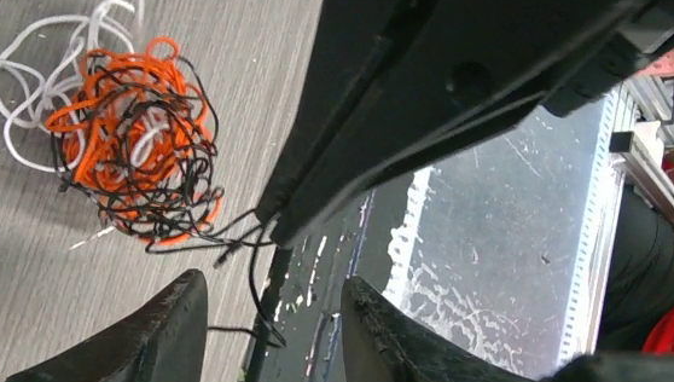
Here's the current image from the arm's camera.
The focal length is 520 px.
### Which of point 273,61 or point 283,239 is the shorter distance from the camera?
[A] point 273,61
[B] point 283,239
B

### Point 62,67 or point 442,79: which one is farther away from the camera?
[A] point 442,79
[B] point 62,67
B

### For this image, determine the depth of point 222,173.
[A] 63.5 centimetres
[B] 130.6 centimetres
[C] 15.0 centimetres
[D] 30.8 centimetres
D

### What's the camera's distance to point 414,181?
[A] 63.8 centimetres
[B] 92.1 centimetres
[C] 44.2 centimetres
C

